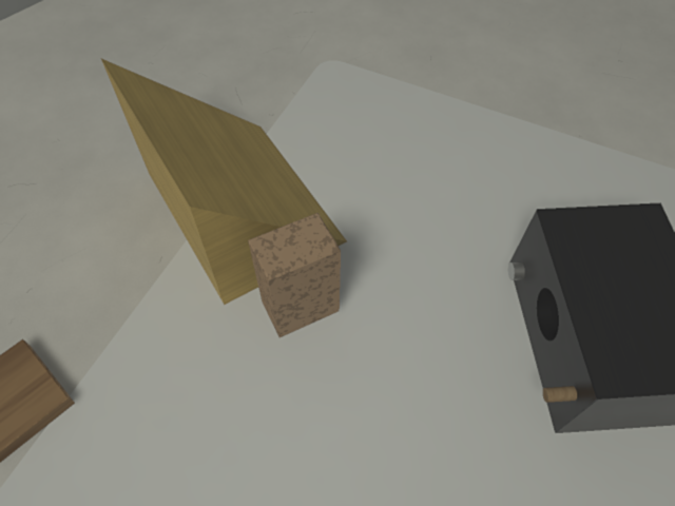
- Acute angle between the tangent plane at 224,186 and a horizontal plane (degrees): 48 degrees
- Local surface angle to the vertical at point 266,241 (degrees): 90 degrees
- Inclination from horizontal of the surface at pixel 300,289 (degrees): 90 degrees
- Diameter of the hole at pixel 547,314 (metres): 0.03 m
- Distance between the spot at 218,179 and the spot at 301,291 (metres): 0.08 m
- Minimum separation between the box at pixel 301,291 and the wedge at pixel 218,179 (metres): 0.01 m
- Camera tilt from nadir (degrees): 32 degrees
